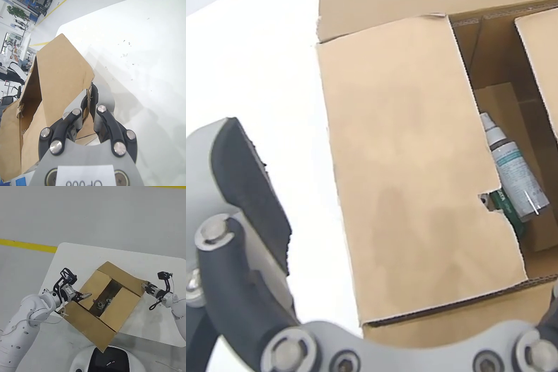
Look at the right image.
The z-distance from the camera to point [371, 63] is 289 mm.
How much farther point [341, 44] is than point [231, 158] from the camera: 200 mm.
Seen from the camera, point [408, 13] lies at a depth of 297 mm.
